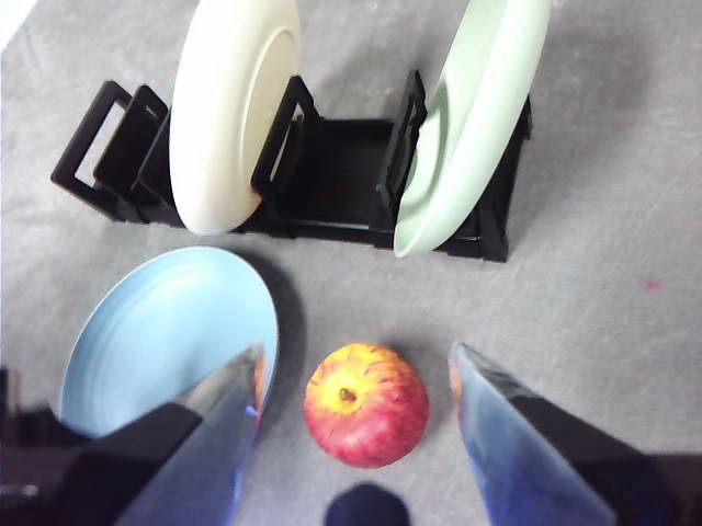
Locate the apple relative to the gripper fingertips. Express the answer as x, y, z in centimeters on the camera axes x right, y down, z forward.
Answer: 0.4, 5.1, 14.0
